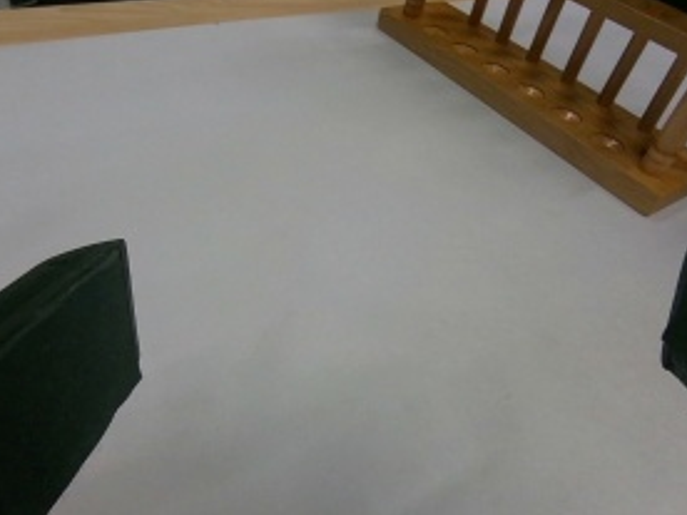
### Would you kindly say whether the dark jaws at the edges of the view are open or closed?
The dark jaws are open, with a wide gap between them.

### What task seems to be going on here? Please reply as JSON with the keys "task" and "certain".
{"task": "moving an open, empty gripper over a table near a wooden rack", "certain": false}

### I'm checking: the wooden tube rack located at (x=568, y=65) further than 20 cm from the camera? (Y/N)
Y

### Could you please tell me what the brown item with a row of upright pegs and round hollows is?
A wooden test tube rack

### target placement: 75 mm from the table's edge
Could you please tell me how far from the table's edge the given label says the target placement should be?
The label says the target placement should be 75 mm from the table's edge.

